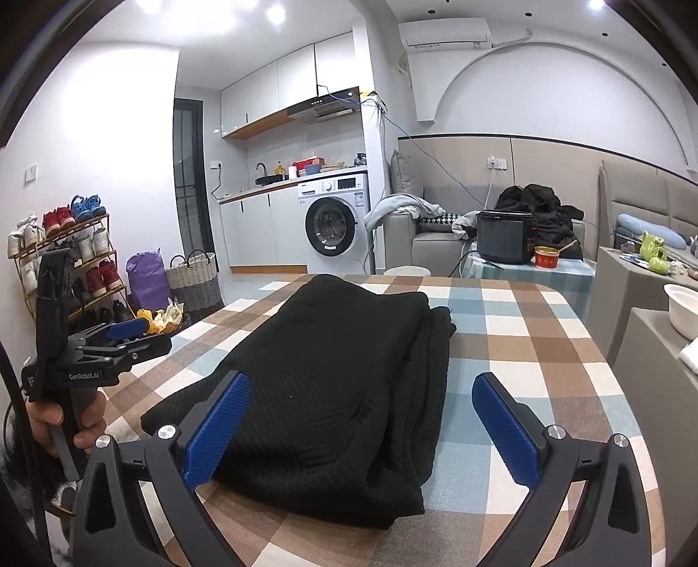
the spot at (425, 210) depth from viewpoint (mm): 1885
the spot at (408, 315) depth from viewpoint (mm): 324
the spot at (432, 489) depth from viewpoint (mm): 150
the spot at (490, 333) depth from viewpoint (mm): 353
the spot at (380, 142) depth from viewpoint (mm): 1901
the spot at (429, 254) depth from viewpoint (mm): 1811
